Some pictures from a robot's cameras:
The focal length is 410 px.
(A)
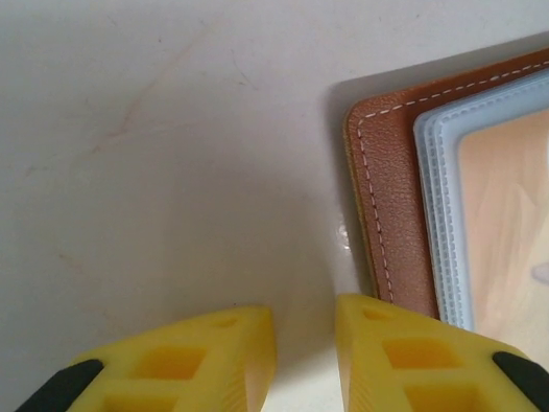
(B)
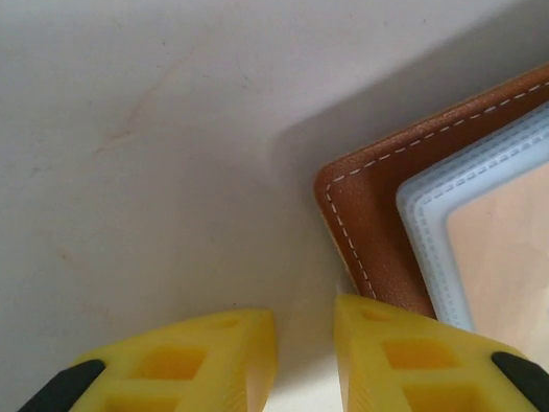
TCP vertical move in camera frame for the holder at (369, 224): Up
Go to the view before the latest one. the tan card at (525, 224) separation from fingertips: 5.9 cm
